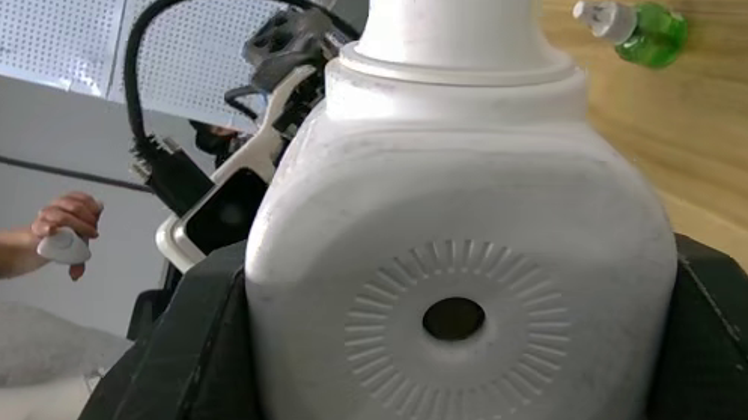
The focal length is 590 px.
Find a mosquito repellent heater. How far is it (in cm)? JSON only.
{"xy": [453, 321], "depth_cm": 7.9}
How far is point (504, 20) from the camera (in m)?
0.071
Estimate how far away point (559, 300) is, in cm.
7.5
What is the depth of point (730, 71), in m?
0.377
